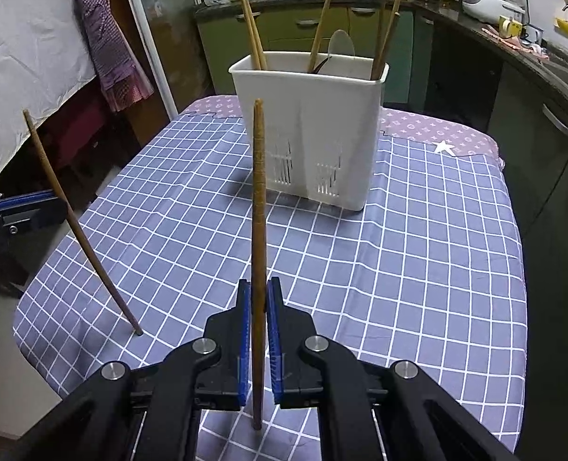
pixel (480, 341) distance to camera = 212 mm
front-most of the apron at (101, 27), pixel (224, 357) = pixel (224, 357)
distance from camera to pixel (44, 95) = 722 mm
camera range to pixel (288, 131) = 272 mm
